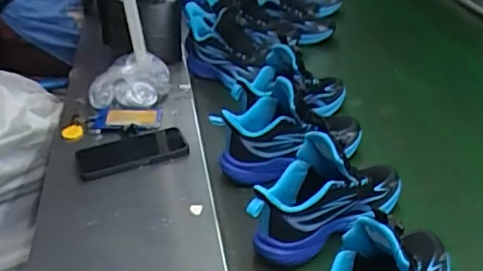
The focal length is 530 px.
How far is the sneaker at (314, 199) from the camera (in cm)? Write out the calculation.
Edge pixels: (255, 252), (394, 169)
True size across the line of sight ≈ 21.1 cm
Size in pixels = √((394 - 255)² + (252 - 169)²) = 162 px
Distance = focal length × true size / size in pixels = 530 × 21.1 / 162 = 69.0 cm
